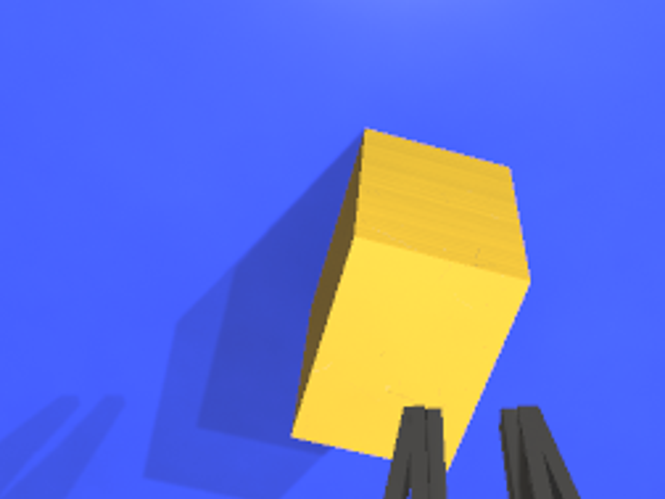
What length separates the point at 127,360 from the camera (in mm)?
359

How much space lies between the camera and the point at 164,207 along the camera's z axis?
0.32 m

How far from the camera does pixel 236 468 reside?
0.39 meters

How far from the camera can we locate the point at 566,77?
289 mm

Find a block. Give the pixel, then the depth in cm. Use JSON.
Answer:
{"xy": [410, 297], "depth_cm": 25.7}

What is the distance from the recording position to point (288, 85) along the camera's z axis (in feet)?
0.98

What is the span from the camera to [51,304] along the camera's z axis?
1.143 feet
